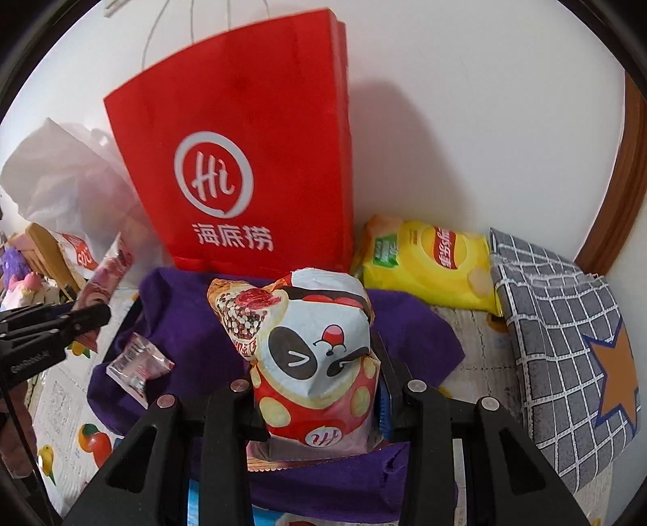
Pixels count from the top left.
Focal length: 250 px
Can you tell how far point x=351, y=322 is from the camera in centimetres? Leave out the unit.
7.4
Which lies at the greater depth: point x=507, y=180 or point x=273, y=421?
point x=507, y=180
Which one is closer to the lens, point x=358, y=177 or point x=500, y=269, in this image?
point x=500, y=269
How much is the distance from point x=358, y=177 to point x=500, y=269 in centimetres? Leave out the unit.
20.0
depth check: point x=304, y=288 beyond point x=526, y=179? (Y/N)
N.
